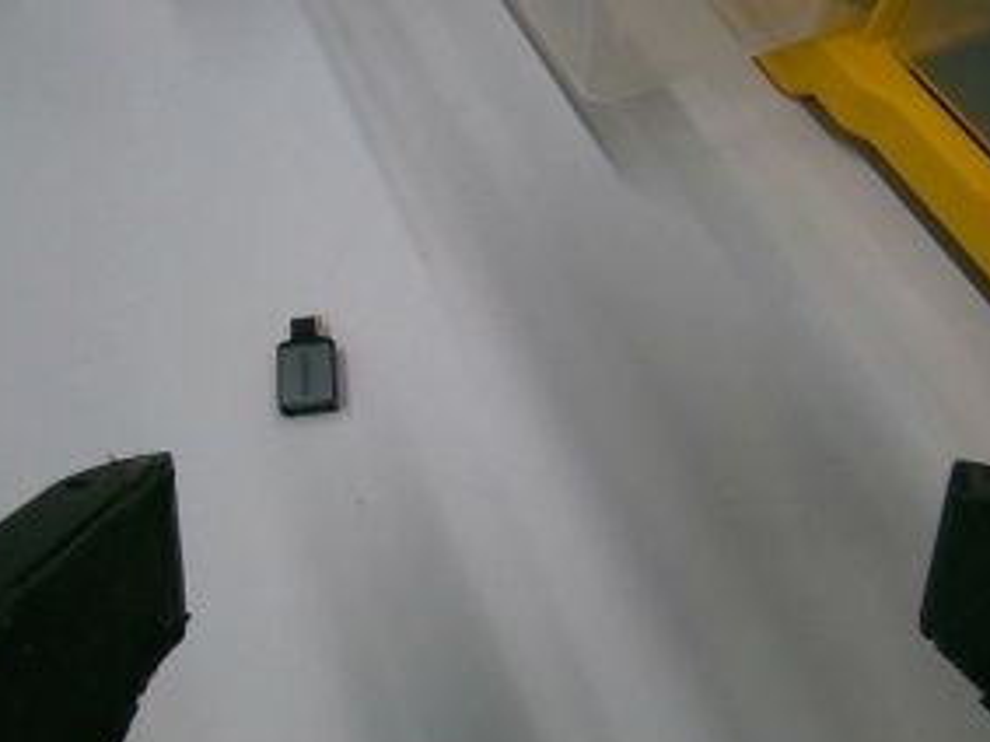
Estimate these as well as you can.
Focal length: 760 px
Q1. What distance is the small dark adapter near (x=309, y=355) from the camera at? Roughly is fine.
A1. Roughly 19 centimetres from the viewpoint.

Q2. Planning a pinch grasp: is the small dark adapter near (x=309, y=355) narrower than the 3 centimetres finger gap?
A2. yes

